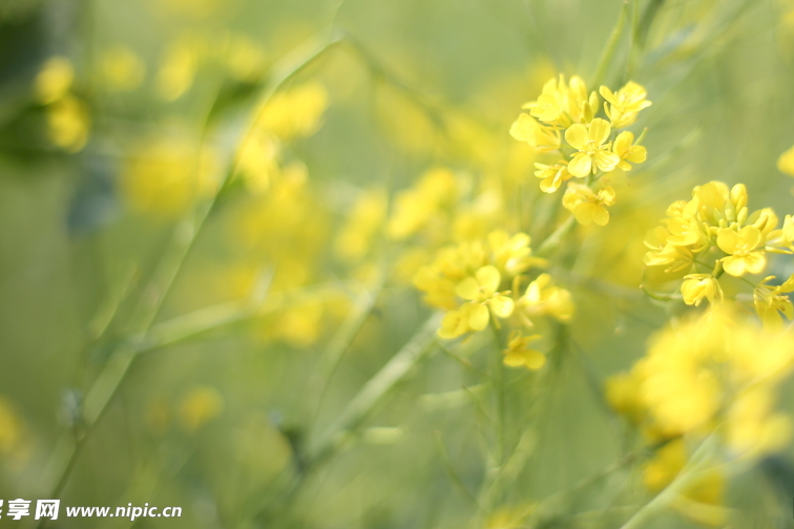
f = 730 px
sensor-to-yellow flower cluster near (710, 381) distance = 0.187 m.
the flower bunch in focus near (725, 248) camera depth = 0.182 m.
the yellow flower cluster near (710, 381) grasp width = 0.048 m.
